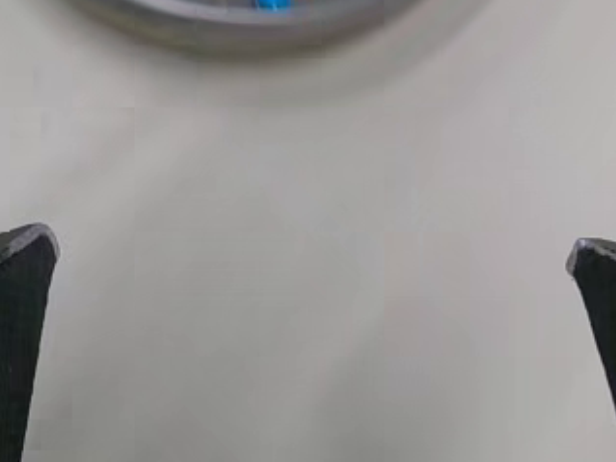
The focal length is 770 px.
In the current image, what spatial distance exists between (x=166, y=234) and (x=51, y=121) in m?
0.038

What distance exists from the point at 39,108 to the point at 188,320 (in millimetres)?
60

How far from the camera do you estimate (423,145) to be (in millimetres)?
190

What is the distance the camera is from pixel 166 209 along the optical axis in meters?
0.168

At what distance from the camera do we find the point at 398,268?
0.567 ft

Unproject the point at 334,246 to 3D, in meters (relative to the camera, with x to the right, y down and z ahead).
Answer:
(0.005, 0.004, 0.173)

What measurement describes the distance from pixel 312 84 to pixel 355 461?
9.0 centimetres

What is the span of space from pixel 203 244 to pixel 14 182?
0.142 ft

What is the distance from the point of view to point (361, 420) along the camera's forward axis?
157 mm

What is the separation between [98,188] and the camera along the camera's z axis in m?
0.165

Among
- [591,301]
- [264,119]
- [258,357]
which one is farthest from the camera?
[264,119]

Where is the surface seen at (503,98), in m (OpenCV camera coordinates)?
(0.051, -0.035, 0.201)

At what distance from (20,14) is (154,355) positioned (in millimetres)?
90

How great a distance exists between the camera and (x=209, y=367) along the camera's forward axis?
15.5 centimetres

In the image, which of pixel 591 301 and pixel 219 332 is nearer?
pixel 591 301

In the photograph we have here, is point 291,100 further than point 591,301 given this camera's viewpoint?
Yes

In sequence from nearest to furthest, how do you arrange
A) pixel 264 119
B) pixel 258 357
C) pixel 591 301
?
pixel 591 301 → pixel 258 357 → pixel 264 119

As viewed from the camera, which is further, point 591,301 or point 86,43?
point 86,43

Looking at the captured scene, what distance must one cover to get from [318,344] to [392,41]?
85 millimetres

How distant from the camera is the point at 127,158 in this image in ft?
0.558

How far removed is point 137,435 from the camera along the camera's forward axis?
0.144m

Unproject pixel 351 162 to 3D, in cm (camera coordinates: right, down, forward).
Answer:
(1.0, -1.6, 18.3)

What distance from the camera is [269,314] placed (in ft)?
0.534
